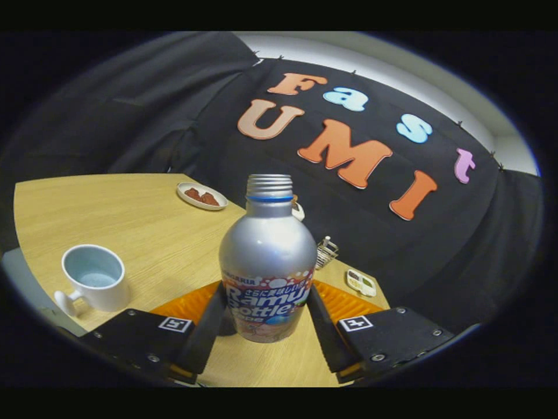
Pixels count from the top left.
Input: how far away is the plate seen at (201,195) from the camera in this shot
(Unit: meters) Round it.
Output: about 0.70 metres
Input: What's the z-distance of the bottle seen at (267,256) from the camera? (Unit: meters) Round it.
Output: about 0.10 metres
Input: what is distance of the small tray seen at (361,283) to the camera
(Unit: meters) Round it.
Output: about 0.66 metres
Input: From the viewpoint of this shot, is the spot at (226,212) under 1 metre away? Answer yes or no.
Output: yes
Input: Let me know the depth of the spot at (232,261). (Unit: meters) Round it.
Output: about 0.10 metres
